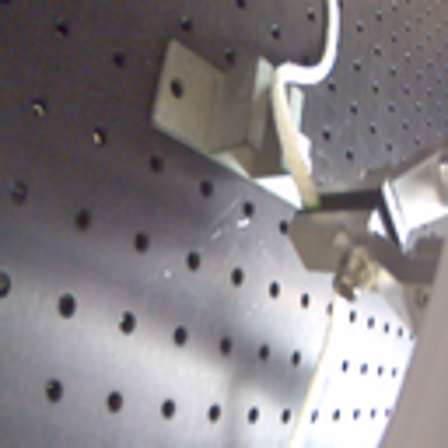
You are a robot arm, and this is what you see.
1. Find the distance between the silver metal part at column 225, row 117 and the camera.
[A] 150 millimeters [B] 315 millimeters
[A] 150 millimeters
